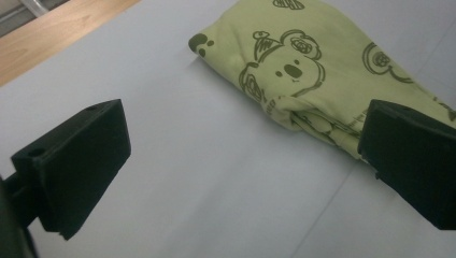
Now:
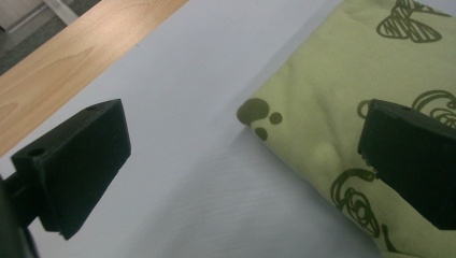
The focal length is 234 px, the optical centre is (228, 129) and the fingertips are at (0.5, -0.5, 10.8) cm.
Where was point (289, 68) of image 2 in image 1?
[221, 19]
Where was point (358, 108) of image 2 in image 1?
[253, 34]
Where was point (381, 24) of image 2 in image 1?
[275, 0]
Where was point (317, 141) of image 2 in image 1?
[232, 53]
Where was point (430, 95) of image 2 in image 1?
[292, 31]
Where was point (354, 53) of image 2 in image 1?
[257, 11]
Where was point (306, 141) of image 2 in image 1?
[226, 53]
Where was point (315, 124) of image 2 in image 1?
[231, 44]
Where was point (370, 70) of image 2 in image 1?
[264, 19]
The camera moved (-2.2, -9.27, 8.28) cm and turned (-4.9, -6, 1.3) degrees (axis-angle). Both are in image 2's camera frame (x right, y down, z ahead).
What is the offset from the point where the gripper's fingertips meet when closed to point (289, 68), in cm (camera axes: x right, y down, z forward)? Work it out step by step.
Same point in image 1: (221, 19)
Lens distortion: small
With the camera's turn undone = (221, 19) rotated by (4.9, 6, -1.3) degrees = (243, -7)
Shift in y = -7 − 68 = -75 px
Pixels from centre = -7 − 129 = -136 px
Depth = (focal length × move down − pixels from centre × move ahead) ÷ shift = (234 × (-9.27) − (-136) × 8.28) ÷ (-75) = (-2169.18 − (-1126.08)) ÷ (-75) = -1043.1 ÷ (-75) = 13.9 cm
Right of the camera = (x − centre x) × depth ÷ focal length = (289 − 228) × 13.9 ÷ 234 = 3.6 cm
Down from the camera = (y − centre y) × depth ÷ focal length = (68 − 129) × 13.9 ÷ 234 = -3.6 cm
From the fingertips = (right, down, depth) − fingertips = (3.6, -3.6, 13.9) − (0.5, -0.5, 10.8) = (3.1, -3.1, 3.1) cm
Would the fingertips close on that exact spot? no
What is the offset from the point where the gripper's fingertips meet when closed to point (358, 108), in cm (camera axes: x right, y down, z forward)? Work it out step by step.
Same point in image 1: (253, 34)
Lens distortion: small
With the camera's turn undone = (253, 34) rotated by (4.9, 6, -1.3) degrees = (277, 7)
Shift in y = 7 − 108 = -101 px
Pixels from centre = 7 − 129 = -122 px
Depth = (focal length × move down − pixels from centre × move ahead) ÷ shift = (234 × (-9.27) − (-122) × 8.28) ÷ (-101) = (-2169.18 − (-1010.16)) ÷ (-101) = -1159.02 ÷ (-101) = 11.5 cm
Right of the camera = (x − centre x) × depth ÷ focal length = (358 − 228) × 11.5 ÷ 234 = 6.4 cm
Down from the camera = (y − centre y) × depth ÷ focal length = (108 − 129) × 11.5 ÷ 234 = -1.0 cm
From the fingertips = (right, down, depth) − fingertips = (6.4, -1.0, 11.5) − (0.5, -0.5, 10.8) = (5.9, -0.5, 0.7) cm
Would the fingertips close on that exact spot? no
